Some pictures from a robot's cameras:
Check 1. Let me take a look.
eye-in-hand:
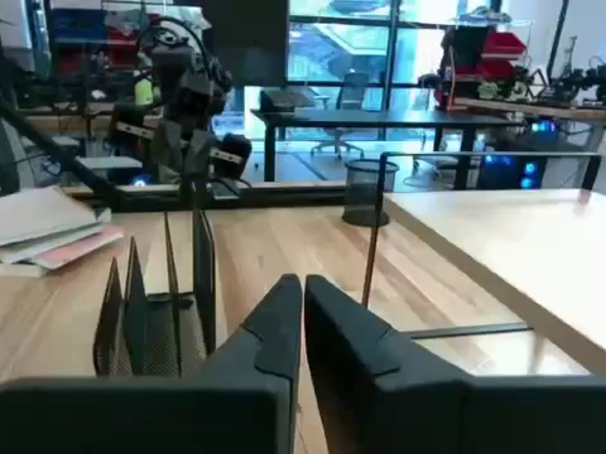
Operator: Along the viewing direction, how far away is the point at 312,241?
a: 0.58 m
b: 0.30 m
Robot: a
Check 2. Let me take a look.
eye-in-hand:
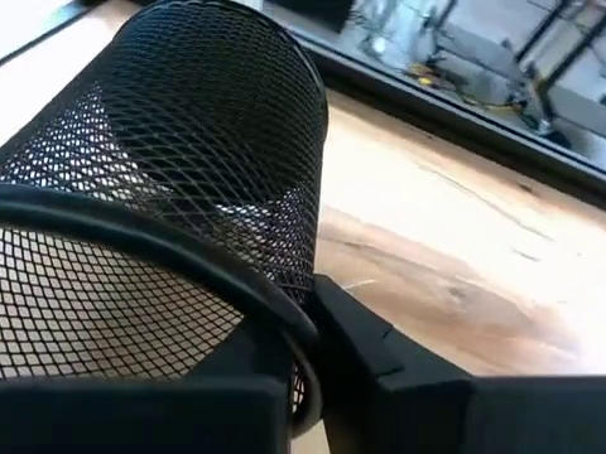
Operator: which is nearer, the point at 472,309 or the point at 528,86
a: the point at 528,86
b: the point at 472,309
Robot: b
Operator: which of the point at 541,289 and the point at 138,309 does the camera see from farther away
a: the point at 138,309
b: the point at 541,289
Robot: b
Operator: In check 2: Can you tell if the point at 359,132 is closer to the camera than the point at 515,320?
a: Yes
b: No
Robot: b
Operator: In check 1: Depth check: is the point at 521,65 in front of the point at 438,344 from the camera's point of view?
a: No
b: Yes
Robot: a
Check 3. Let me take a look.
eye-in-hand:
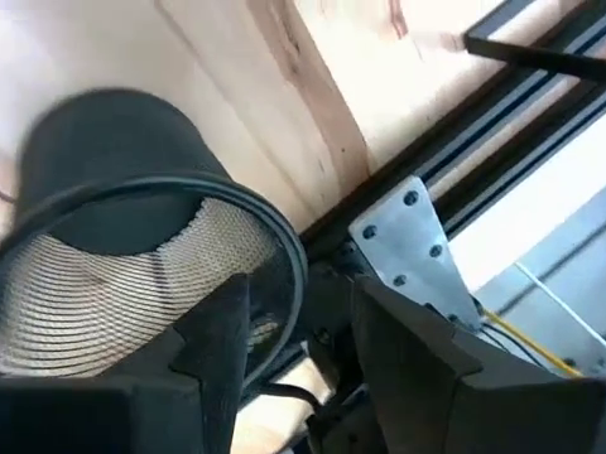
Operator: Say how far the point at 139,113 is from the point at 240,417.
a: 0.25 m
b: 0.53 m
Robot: a
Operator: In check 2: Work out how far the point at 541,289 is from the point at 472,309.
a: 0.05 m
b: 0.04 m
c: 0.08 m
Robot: a
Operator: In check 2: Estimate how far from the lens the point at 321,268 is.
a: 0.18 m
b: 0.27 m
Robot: a
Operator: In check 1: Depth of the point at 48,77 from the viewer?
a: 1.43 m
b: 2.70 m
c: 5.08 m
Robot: a
